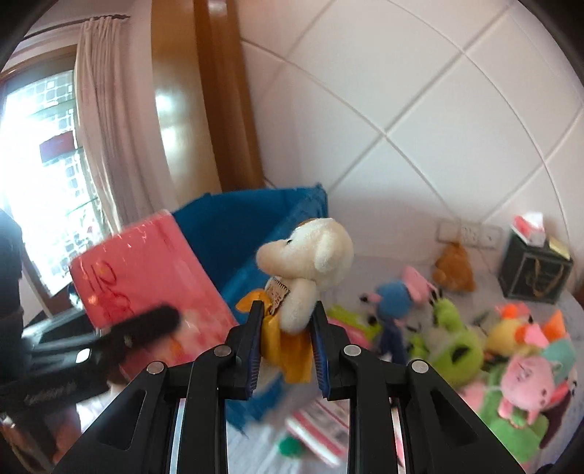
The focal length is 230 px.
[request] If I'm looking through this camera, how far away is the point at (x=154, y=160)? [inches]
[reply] 44.1in
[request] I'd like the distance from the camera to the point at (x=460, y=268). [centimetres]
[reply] 51.0cm
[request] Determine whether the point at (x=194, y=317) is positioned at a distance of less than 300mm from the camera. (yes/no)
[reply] yes
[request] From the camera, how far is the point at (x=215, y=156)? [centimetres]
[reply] 73.0cm
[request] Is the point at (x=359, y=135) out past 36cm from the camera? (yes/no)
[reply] yes
